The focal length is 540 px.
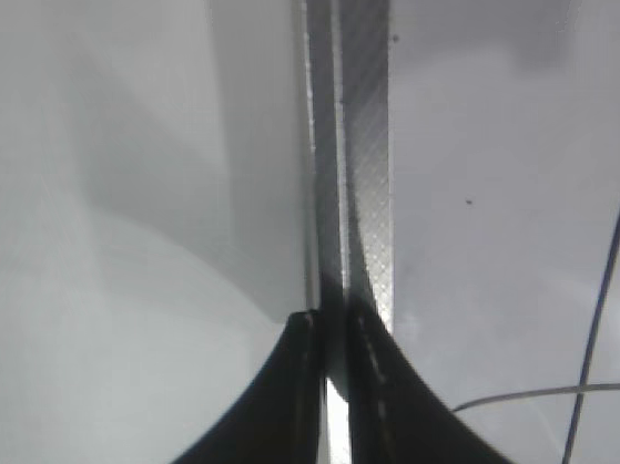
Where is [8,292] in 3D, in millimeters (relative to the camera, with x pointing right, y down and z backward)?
(-86, 17, -160)

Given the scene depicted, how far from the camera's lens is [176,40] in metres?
0.139

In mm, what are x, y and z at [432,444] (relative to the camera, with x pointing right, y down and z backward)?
(16, 27, -72)

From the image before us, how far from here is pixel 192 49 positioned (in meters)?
0.140

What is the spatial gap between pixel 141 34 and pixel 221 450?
0.107m

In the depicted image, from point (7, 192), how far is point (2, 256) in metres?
0.019

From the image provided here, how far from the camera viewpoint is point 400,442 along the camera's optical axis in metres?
0.072

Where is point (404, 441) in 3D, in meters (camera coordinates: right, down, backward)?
(0.012, 0.027, -0.072)

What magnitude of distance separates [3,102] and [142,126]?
3.4 cm

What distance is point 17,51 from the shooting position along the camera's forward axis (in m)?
0.137

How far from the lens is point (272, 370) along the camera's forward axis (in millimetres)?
92

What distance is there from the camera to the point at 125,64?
5.50 inches

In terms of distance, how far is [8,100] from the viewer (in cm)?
14.1

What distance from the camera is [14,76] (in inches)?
5.46

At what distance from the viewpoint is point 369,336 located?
0.102 meters
